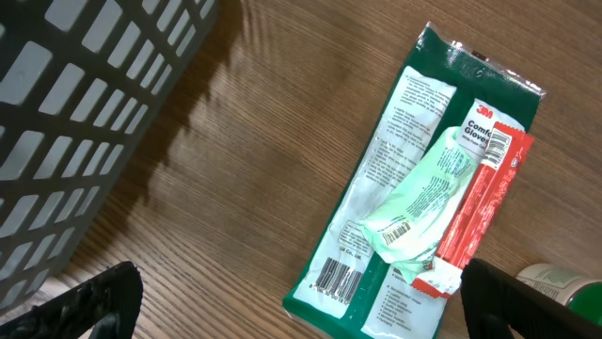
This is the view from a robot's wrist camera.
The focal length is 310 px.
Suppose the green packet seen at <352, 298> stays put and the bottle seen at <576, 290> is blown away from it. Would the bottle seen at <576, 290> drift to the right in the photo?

yes

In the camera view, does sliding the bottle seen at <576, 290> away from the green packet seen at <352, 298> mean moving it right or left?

right

